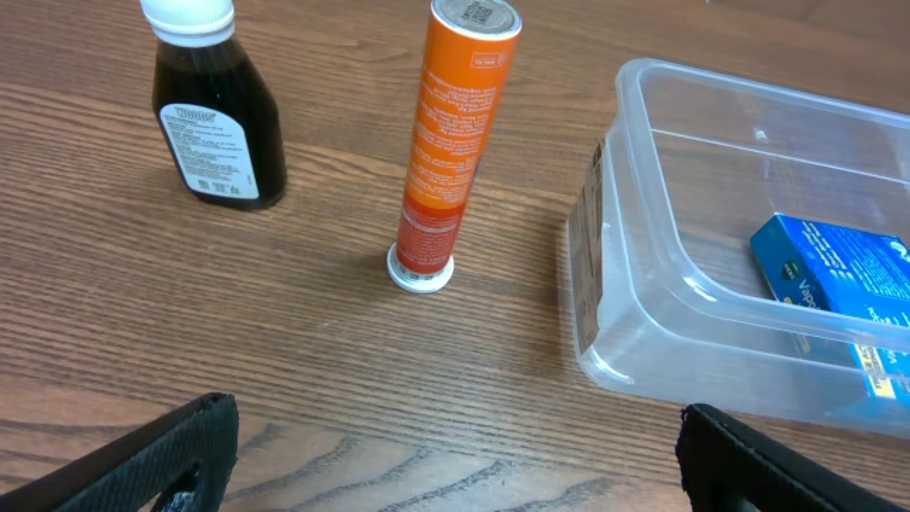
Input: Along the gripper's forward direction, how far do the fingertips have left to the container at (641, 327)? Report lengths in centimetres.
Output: 7.2 centimetres
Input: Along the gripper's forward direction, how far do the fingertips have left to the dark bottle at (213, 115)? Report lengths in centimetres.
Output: 12.7 centimetres
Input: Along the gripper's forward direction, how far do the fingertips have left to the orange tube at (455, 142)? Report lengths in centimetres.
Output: 8.7 centimetres
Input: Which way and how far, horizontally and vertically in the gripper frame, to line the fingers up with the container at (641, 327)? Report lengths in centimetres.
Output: right 6.9 centimetres and down 2.7 centimetres
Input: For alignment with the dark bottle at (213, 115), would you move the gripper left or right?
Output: left
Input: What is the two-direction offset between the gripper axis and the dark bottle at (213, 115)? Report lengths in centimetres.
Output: left 10.1 centimetres and up 4.1 centimetres
